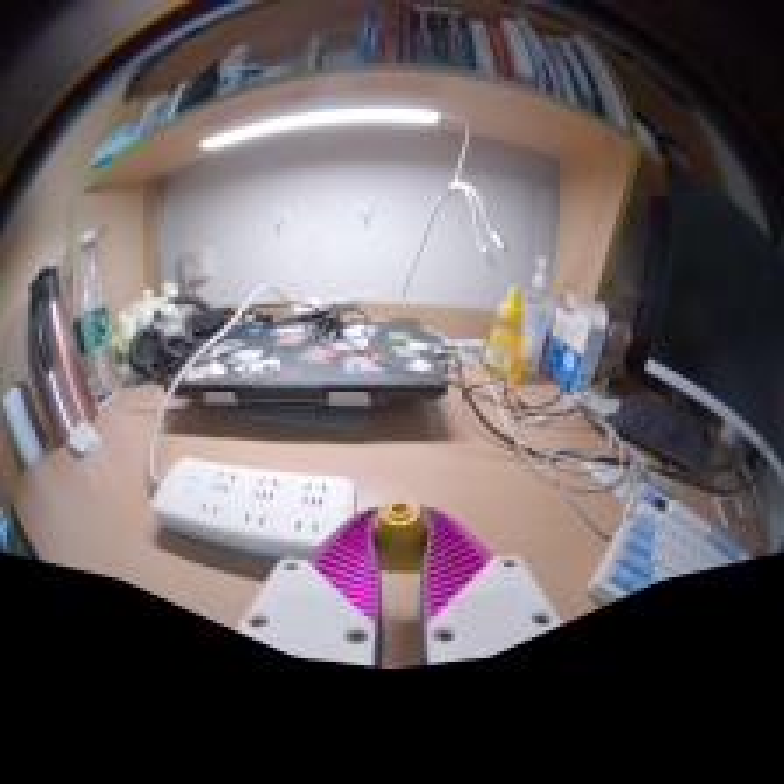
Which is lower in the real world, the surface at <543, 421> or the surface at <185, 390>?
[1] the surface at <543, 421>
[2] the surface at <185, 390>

1

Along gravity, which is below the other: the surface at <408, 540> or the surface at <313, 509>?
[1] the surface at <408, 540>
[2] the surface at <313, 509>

2

